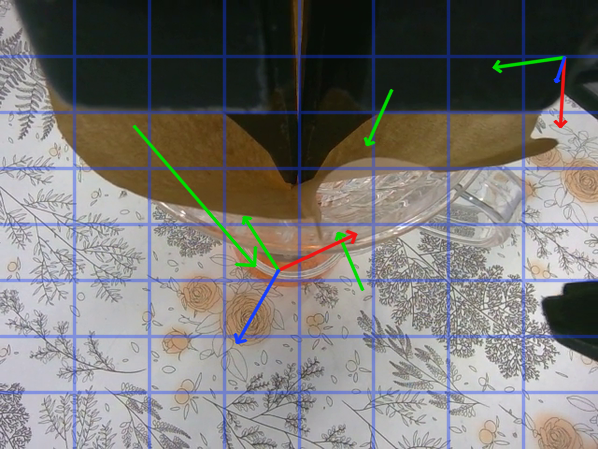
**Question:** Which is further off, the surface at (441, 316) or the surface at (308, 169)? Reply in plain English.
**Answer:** Looks like the surface at (441, 316).

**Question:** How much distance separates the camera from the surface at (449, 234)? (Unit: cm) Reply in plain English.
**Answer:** 29.2 centimetres, roughly.

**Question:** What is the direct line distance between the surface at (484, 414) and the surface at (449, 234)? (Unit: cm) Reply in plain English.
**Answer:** Just about 13.3 centimetres.

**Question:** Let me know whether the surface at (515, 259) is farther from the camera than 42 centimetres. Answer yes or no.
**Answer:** No.

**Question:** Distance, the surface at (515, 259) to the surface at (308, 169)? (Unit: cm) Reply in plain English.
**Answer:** About 24.5 centimetres.

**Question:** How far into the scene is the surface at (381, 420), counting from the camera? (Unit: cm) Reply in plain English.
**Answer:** 26.2 centimetres.

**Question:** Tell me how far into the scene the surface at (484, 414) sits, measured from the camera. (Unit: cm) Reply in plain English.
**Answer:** It's roughly 26.3 centimetres from the lens.

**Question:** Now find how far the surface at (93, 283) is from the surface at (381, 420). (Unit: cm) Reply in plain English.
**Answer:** About 24.1 centimetres.

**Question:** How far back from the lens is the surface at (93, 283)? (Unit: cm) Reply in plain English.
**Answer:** 28.4 centimetres or so.

